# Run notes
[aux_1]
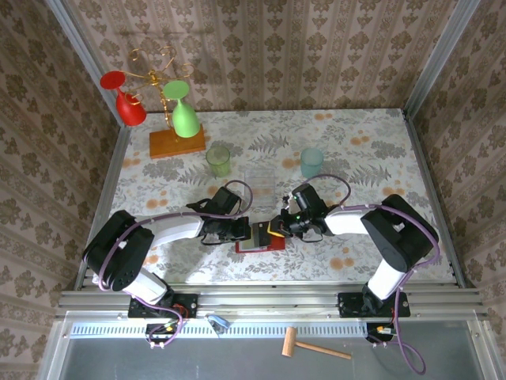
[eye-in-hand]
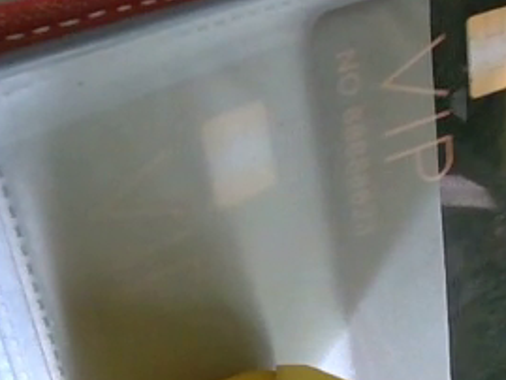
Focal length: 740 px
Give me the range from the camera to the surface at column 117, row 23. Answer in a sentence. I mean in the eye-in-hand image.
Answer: The camera is 0.078 m from the surface at column 117, row 23.
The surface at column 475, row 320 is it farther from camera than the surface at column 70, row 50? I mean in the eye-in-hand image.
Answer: Yes.
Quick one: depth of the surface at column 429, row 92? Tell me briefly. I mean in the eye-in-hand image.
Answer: 0.093 m from the camera.
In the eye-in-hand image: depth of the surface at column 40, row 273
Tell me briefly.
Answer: Roughly 0.077 m from the viewpoint.
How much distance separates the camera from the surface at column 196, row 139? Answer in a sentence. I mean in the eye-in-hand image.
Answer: It's 0.080 m away.
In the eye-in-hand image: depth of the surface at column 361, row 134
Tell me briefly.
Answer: Maybe 0.091 m.
